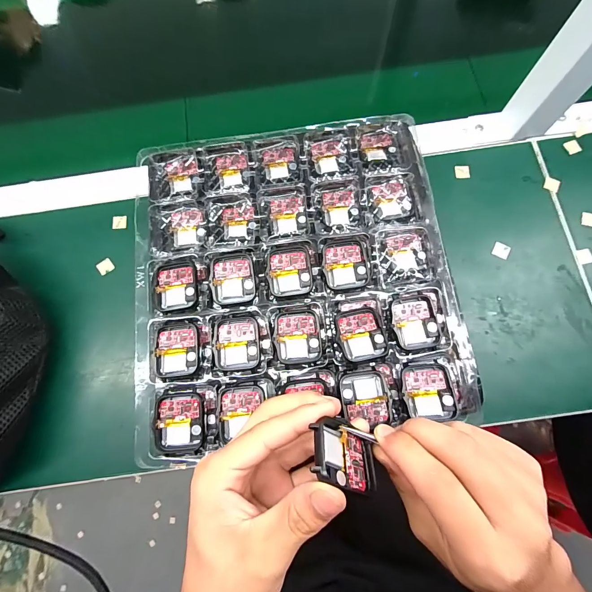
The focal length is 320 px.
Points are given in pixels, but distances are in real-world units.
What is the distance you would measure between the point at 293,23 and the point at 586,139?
1.786ft

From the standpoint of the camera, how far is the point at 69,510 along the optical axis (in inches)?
36.24

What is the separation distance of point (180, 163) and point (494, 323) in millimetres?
355

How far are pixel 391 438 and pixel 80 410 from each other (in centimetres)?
31.2

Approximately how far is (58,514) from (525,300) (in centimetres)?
125.4

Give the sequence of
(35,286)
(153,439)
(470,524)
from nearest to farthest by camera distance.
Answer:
(470,524), (153,439), (35,286)

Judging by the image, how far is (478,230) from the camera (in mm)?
351

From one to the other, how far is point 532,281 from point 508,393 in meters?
0.12

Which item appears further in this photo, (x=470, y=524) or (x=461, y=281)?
(x=461, y=281)

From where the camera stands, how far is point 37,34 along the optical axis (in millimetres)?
831

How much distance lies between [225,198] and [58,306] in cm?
21.5

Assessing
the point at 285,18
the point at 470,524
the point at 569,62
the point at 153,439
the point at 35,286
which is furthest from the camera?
the point at 285,18

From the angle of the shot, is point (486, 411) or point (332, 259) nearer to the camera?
point (332, 259)

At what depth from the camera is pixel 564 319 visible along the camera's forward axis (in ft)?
1.06

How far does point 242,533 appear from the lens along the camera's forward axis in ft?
0.56

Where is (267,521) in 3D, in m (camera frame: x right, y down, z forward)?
(-0.015, 0.121, 0.171)

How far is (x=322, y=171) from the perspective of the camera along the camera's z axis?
31.6 centimetres

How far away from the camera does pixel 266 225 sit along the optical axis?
296mm

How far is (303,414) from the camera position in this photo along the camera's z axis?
0.19m

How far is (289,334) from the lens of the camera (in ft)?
0.86

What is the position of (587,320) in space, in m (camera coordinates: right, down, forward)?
(0.294, 0.025, 0.322)

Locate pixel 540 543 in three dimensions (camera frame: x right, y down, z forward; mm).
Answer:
(118, 120, 155)
